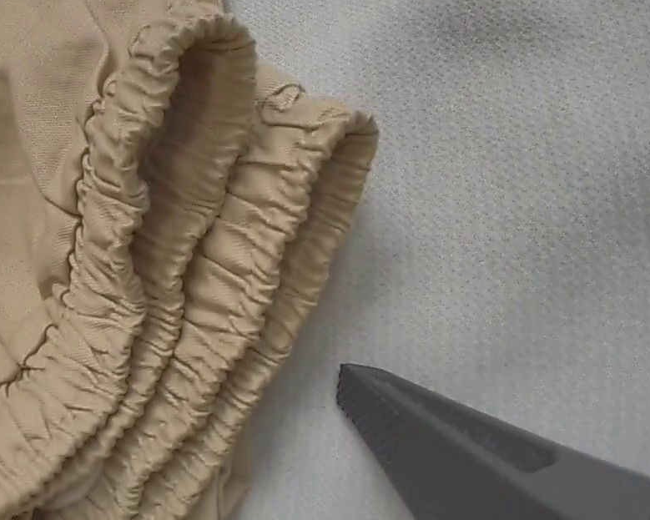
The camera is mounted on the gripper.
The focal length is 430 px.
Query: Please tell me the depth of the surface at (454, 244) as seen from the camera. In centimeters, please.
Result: 10.4 cm
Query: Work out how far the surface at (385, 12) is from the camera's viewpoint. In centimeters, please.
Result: 11.6 cm
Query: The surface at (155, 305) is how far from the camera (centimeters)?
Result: 8.6 cm
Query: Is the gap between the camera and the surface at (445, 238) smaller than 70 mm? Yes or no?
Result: no
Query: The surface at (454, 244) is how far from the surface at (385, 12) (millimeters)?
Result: 67 mm
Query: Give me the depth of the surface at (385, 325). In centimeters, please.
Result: 10.6 cm
